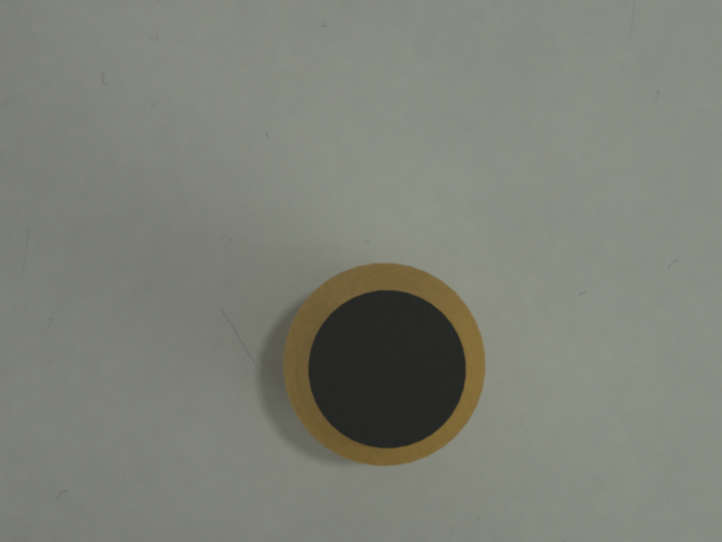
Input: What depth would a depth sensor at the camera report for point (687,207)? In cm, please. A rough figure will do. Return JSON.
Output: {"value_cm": 36}
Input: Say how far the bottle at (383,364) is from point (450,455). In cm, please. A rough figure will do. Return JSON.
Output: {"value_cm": 12}
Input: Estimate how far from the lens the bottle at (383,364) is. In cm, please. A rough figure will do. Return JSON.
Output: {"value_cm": 24}
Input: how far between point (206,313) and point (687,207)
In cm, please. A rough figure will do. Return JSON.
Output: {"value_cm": 14}
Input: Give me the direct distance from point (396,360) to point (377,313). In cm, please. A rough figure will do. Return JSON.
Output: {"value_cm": 1}
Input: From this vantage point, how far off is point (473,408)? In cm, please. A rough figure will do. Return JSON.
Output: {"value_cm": 27}
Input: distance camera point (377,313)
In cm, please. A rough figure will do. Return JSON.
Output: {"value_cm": 24}
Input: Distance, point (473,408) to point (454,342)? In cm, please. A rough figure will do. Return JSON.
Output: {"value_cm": 4}
